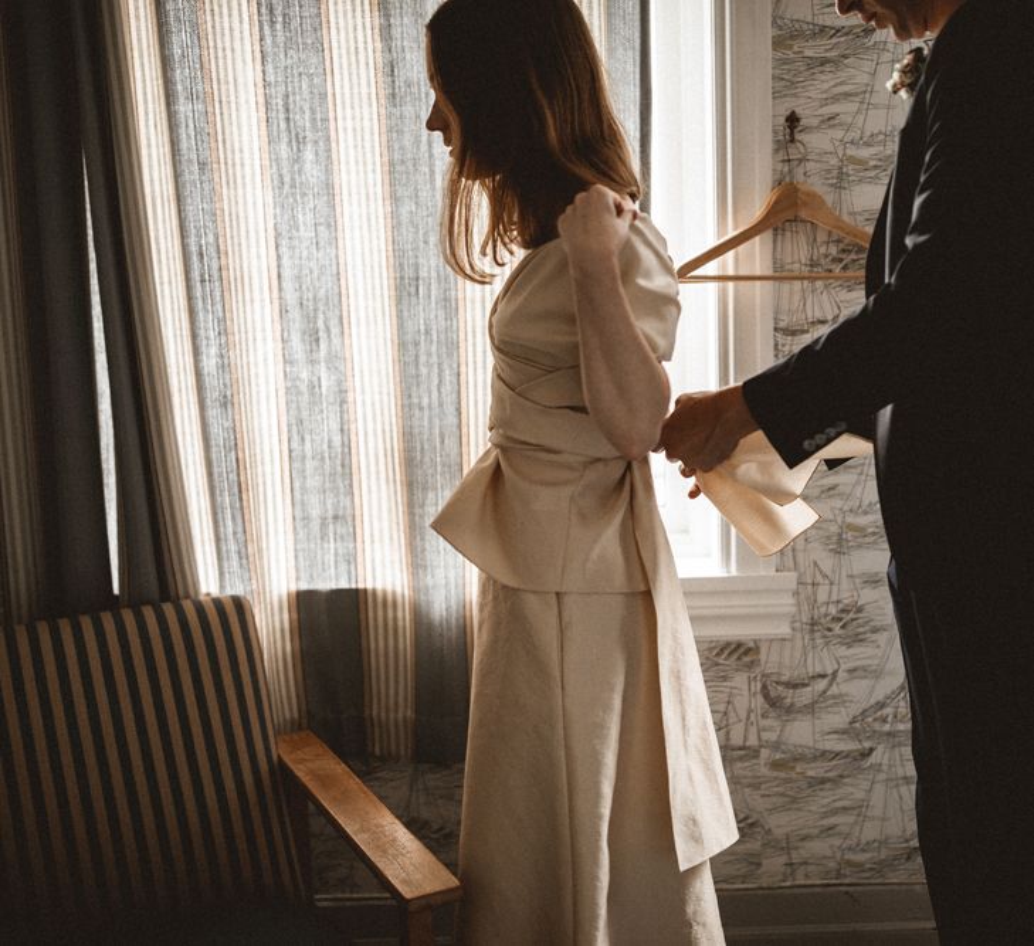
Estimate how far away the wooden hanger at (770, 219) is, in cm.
168.2
